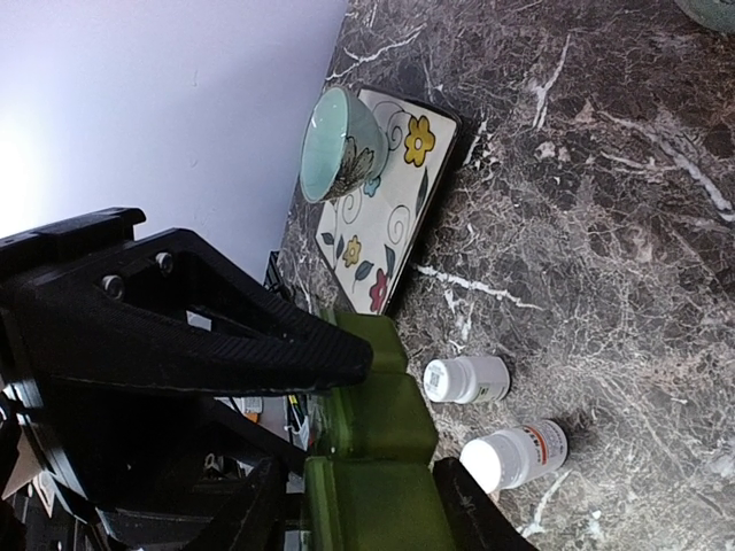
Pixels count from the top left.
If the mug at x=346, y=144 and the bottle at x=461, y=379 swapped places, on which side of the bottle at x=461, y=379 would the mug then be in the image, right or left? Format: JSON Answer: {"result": "right"}
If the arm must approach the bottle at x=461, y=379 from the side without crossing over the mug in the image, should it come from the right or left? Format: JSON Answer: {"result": "right"}
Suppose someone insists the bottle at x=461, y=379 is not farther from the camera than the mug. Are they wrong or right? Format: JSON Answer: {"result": "right"}
